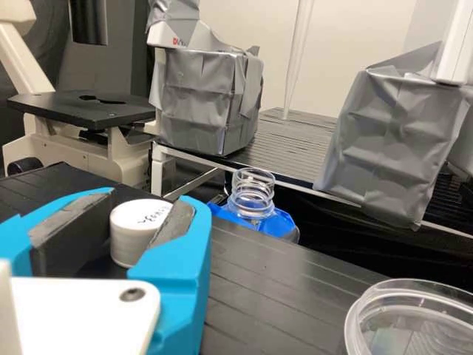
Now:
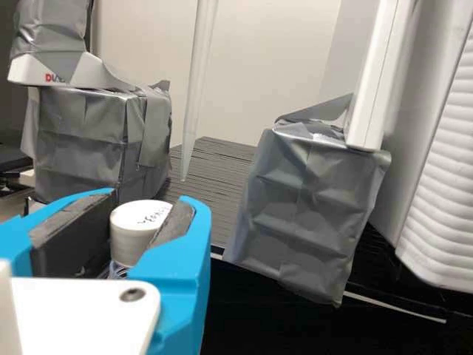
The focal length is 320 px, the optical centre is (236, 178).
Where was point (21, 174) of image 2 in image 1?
[146, 124]
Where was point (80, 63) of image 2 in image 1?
[195, 30]
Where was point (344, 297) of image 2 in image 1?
[421, 225]
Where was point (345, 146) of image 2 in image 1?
[434, 81]
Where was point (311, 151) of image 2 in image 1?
[401, 88]
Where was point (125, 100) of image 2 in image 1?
[234, 56]
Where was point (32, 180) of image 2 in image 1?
[154, 128]
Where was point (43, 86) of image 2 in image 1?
[171, 49]
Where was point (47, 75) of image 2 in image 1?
[174, 39]
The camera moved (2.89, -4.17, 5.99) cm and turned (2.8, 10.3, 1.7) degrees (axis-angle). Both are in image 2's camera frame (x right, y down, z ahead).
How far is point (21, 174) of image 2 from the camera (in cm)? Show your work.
Match in image 1: (146, 124)
Lens distortion: too large to triangulate
Depth ~ 33.9 cm
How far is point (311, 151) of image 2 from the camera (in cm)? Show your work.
Match in image 1: (401, 88)
Lens distortion: small
Without the rotation = (401, 88) rotated by (-2.8, -10.3, -1.7) degrees = (330, 107)
Disparity in y = 107 - 151 = -44 px
Pixels from centre = 107 - 178 = -71 px
Depth = (focal length * move down - pixels from centre * move ahead) / disparity = (320 * (-4.17) - (-71) * 5.99) / (-44) = (-1334.4 - (-425.29)) / (-44) = -909.11 / (-44) = 20.7 cm
